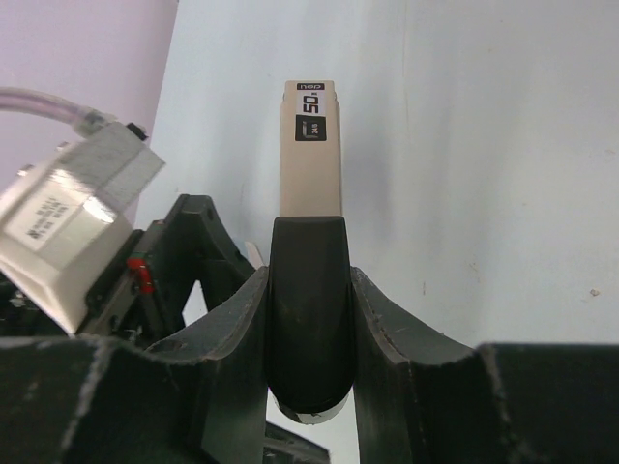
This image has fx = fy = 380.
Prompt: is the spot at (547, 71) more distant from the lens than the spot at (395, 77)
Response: No

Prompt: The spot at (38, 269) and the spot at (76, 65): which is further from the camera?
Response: In terms of distance to the camera, between the spot at (38, 269) and the spot at (76, 65) the larger belongs to the spot at (76, 65).

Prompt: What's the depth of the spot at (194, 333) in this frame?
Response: The camera is separated from the spot at (194, 333) by 8.4 cm.

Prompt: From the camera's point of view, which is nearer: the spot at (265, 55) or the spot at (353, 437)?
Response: Of the spot at (353, 437) and the spot at (265, 55), the one nearer the lens is the spot at (353, 437).

